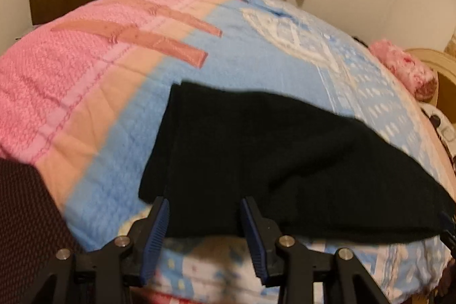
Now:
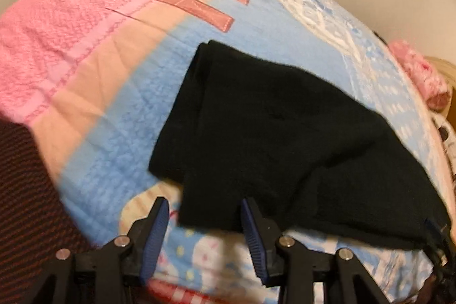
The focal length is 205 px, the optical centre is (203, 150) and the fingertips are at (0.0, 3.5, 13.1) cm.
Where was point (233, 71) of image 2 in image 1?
[205, 105]
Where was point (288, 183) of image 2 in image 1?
[264, 197]
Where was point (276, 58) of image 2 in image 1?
[248, 85]
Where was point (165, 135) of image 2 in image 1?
[150, 167]
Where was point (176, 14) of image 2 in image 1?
[154, 56]
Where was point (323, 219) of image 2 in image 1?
[307, 225]
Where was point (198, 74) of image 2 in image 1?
[172, 113]
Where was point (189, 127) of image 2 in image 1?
[170, 158]
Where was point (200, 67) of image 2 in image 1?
[173, 107]
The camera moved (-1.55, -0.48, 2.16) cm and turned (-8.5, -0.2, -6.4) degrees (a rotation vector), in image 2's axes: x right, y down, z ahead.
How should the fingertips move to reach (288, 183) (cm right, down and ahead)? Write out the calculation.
In image 1: (264, 197)
Lens distortion: too large to triangulate
Depth ≈ 13.8 cm
Right of the camera ≈ 6.2 cm
Down from the camera ≈ 2.4 cm
From the fingertips = (right, down, depth) − fingertips = (6.2, 2.4, 13.8) − (0.0, 3.5, 13.1) = (6.2, -1.1, 0.7) cm
Between the fingers? no
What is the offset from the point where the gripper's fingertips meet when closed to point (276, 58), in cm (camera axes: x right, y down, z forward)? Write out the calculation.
In image 1: (248, 85)
Lens distortion: too large to triangulate
Depth ≈ 21.0 cm
Right of the camera ≈ 8.4 cm
Down from the camera ≈ -10.7 cm
From the fingertips = (right, down, depth) − fingertips = (8.4, -10.7, 21.0) − (0.0, 3.5, 13.1) = (8.4, -14.2, 7.9) cm
Between the fingers? no
